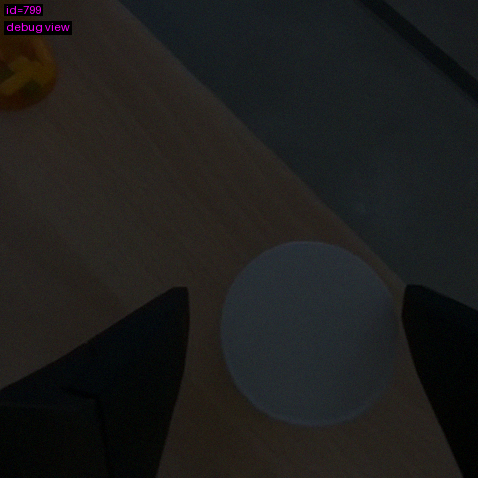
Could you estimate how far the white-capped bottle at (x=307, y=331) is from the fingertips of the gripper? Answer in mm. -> 5
